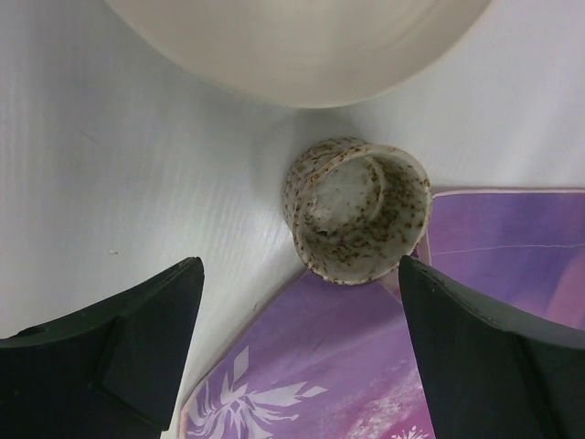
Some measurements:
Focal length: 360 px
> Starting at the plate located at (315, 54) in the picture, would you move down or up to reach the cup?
Down.
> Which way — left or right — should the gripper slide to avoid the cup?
Left.
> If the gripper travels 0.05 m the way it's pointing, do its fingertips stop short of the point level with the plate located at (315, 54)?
Yes.
